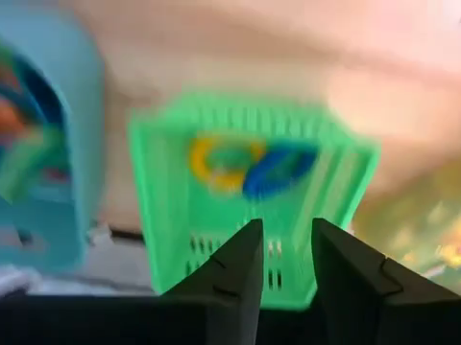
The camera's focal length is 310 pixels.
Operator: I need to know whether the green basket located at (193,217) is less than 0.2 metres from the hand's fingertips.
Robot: yes
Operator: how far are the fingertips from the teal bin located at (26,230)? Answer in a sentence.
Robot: The straight-line distance between the gripper tips and the teal bin located at (26,230) is 0.192 metres.
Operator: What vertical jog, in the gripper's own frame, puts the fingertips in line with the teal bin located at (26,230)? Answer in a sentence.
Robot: The TCP, moving up or down in the gripper's frame to center on the teal bin located at (26,230), needs to go 0.049 metres down.
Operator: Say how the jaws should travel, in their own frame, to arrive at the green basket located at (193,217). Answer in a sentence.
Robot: Using the gripper's own axes, the move from the fingertips to the green basket located at (193,217) is 0.064 metres left, 0.061 metres down and 0.125 metres forward.
